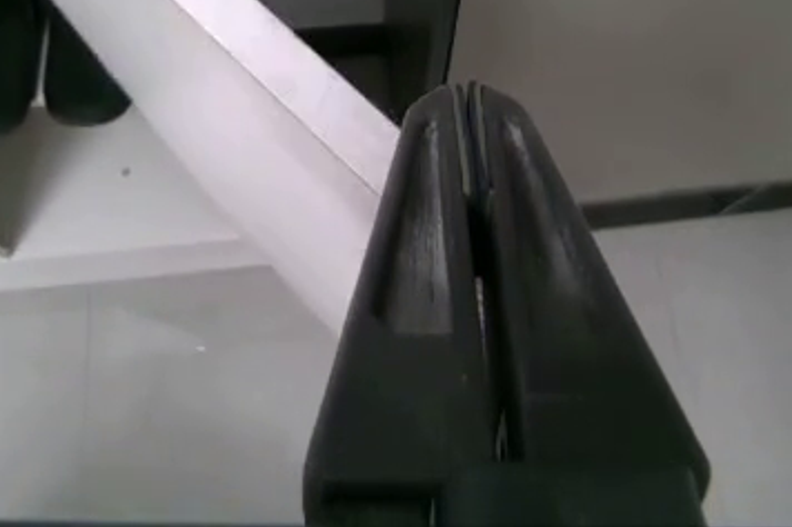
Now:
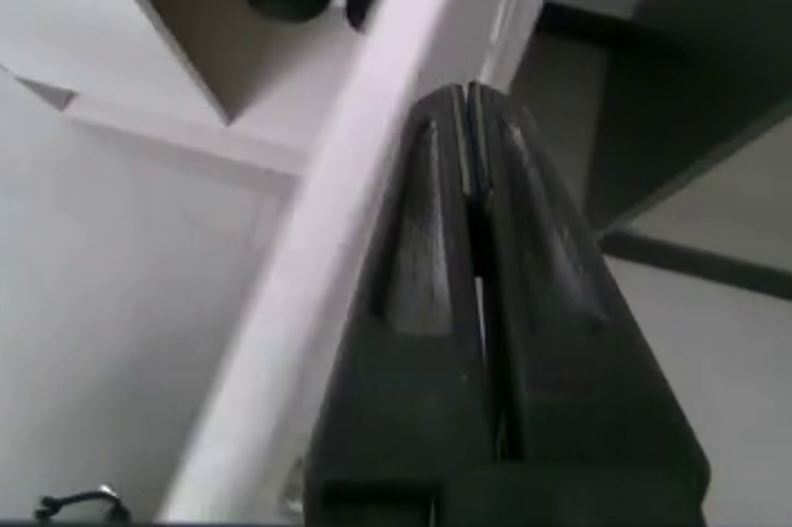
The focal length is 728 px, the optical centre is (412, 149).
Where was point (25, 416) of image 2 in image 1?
out of view
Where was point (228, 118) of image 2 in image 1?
[6, 250]
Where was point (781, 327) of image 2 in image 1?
[620, 255]
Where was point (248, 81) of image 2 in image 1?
[13, 204]
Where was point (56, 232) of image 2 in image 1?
out of view
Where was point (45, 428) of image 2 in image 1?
out of view
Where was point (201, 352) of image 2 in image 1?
[72, 492]
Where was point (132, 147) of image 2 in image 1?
out of view
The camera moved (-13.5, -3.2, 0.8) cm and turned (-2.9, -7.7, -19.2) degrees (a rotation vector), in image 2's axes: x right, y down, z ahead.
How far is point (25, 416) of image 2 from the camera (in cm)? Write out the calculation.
Match in image 1: out of view, so can't triangulate
Estimated depth ~ 98.4 cm
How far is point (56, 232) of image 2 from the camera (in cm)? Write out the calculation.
Match in image 1: out of view, so can't triangulate
Estimated depth ~ 106.3 cm
